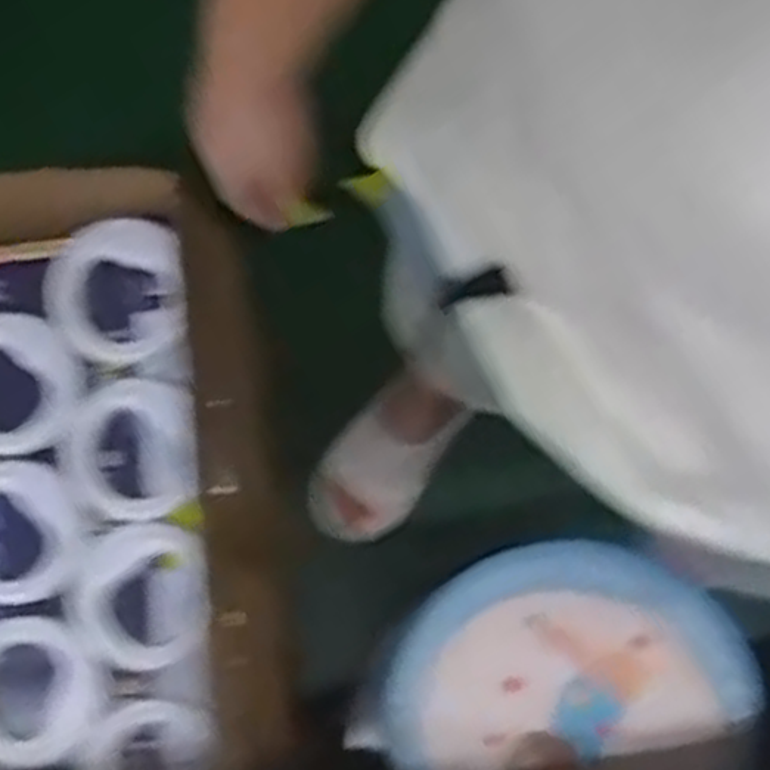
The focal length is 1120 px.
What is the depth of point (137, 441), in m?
1.013
